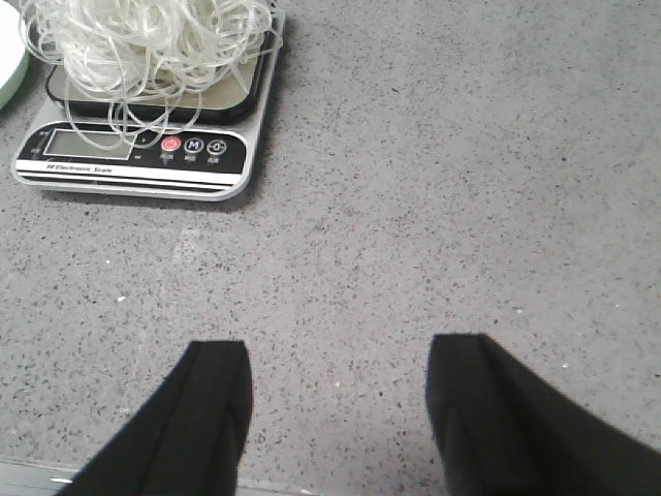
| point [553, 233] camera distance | 30.5 cm |
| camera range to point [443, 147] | 34.5 cm |
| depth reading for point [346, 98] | 37.3 cm |
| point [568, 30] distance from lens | 41.1 cm |
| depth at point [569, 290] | 28.3 cm |
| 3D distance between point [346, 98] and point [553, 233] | 17.0 cm |
